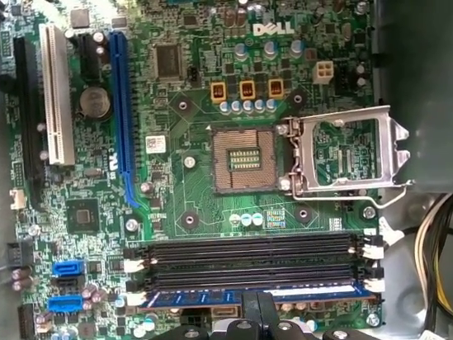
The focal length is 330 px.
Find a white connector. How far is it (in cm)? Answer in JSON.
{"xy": [54, 61], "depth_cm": 20.0}
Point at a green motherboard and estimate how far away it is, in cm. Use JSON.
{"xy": [219, 69], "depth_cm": 21.2}
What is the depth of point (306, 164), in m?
0.208
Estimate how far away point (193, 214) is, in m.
0.217
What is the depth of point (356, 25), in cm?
21.0
